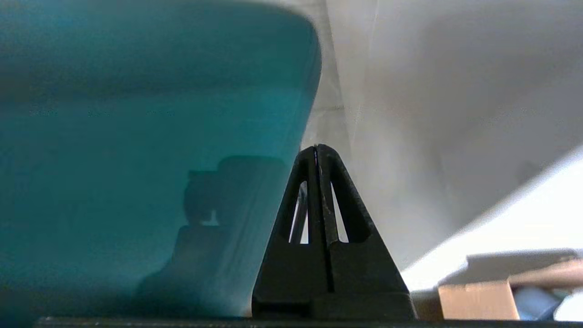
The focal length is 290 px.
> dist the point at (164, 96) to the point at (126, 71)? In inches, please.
1.8 inches
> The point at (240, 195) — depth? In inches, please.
8.1 inches
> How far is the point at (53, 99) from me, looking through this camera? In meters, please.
0.236 meters
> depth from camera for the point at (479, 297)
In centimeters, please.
51.1 centimeters
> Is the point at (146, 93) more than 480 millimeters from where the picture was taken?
Nope
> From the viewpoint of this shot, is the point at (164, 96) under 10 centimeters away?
Nope
